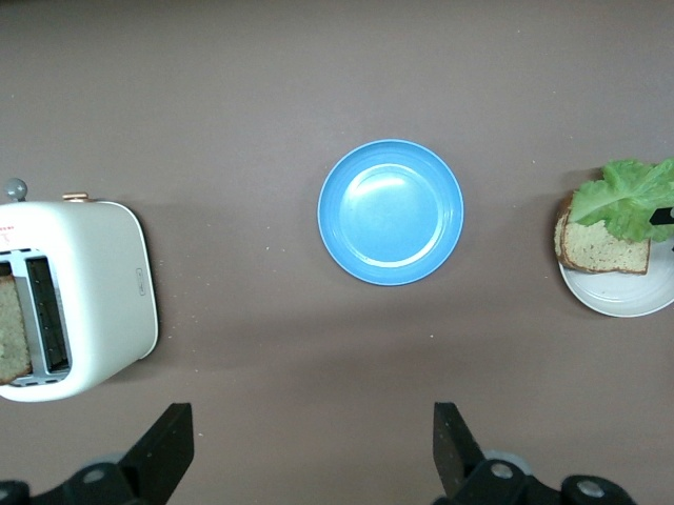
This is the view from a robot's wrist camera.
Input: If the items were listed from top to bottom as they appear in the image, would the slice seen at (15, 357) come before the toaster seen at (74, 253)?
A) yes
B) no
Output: B)
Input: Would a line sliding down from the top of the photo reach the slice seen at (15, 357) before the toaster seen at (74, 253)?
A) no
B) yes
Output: A)
